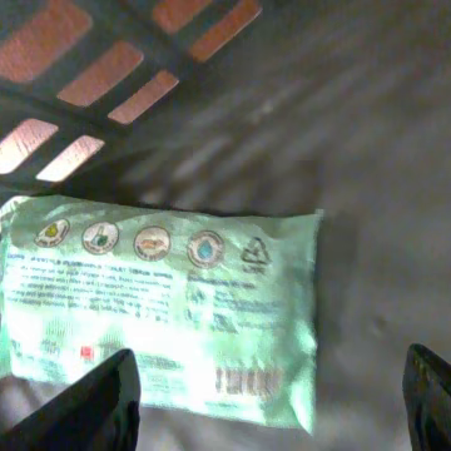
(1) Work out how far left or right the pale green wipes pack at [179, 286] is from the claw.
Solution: 3.2 cm left
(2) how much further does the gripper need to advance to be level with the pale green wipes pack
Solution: 4.5 cm
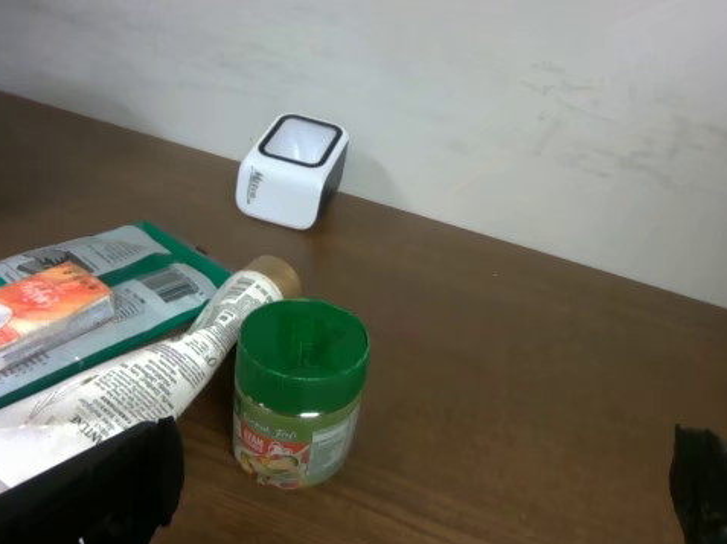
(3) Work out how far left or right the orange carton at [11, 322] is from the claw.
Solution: 22.9 cm left
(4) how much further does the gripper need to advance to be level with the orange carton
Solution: 16.7 cm
